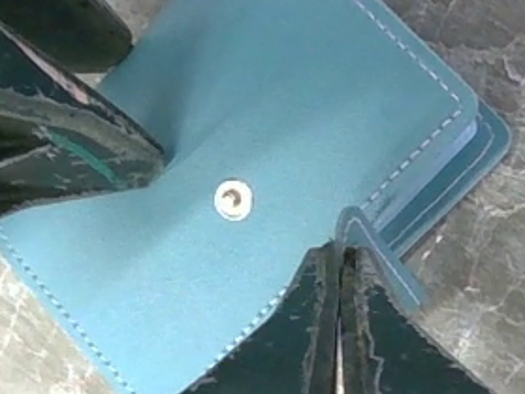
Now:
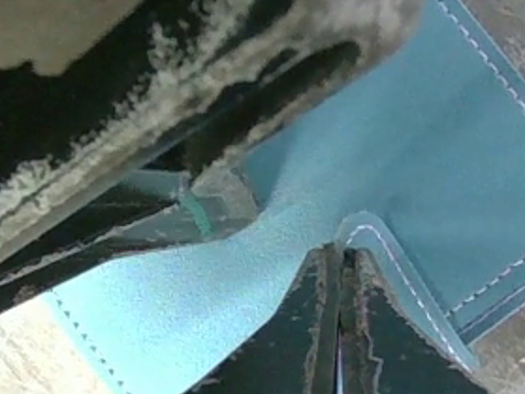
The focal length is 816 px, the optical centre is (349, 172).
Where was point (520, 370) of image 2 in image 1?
[466, 298]
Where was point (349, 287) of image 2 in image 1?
on the gripper
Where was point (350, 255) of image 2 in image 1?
on the gripper
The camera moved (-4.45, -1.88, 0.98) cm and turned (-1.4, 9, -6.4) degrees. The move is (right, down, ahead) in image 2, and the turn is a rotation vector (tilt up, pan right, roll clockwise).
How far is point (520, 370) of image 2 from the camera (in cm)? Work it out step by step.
Match in image 1: (466, 298)
Lens distortion: small
Without the rotation = (466, 298) rotated by (1.4, -9, 6.4) degrees = (324, 282)
Disparity in x = 324 - 520 = -196 px
Pixels from centre = 324 - 349 = -25 px
Depth = (focal length * move right - pixels from centre * move ahead) / disparity = (816 * (-4.45) - (-25) * 0.98) / (-196) = (-3631.2 - (-24.5)) / (-196) = -3606.7 / (-196) = 18.4 cm
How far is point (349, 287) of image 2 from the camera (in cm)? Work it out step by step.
Match in image 1: it moves with the camera, so can't triangulate
Depth: about 12.1 cm
